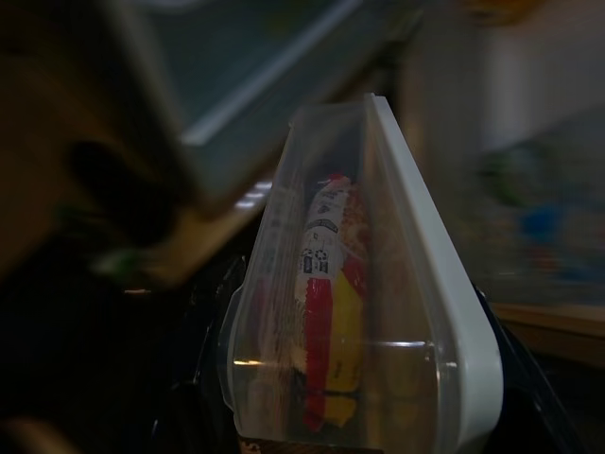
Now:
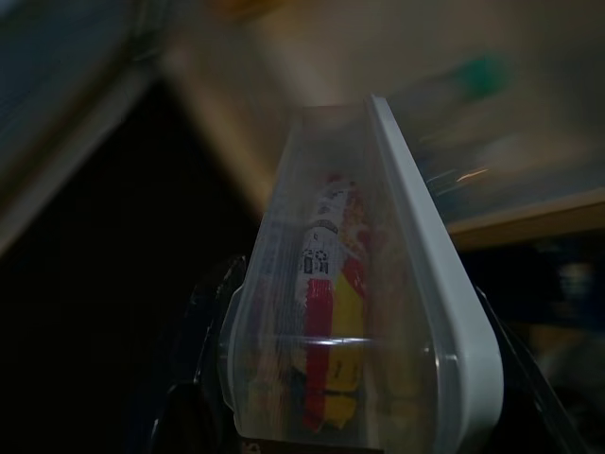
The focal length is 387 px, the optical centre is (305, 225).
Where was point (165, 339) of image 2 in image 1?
on the gripper
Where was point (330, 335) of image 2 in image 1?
moved
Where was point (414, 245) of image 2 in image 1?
on the gripper
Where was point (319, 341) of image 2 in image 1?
moved
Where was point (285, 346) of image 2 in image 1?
moved
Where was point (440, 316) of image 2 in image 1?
on the gripper
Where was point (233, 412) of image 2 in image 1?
on the gripper
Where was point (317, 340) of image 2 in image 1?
moved
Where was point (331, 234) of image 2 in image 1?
moved
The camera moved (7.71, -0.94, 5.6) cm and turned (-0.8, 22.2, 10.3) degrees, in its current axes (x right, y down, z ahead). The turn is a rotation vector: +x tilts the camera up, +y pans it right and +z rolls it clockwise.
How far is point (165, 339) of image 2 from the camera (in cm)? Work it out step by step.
Same point in image 1: it moves with the camera, so can't triangulate
Depth by eye ≈ 6.9 cm
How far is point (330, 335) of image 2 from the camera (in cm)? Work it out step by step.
Same point in image 1: it moved, so can't triangulate
Depth by eye ≈ 8.1 cm
